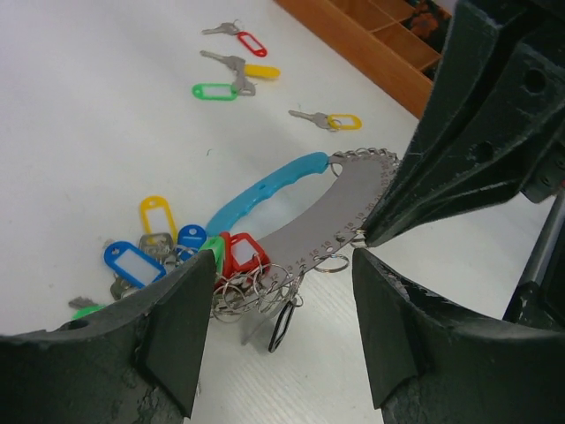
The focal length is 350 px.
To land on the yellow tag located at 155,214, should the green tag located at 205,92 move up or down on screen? Down.
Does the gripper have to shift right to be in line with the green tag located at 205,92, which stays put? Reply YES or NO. NO.
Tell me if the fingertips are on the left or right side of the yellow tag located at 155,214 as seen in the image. Right.
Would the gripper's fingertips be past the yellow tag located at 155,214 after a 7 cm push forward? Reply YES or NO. NO.
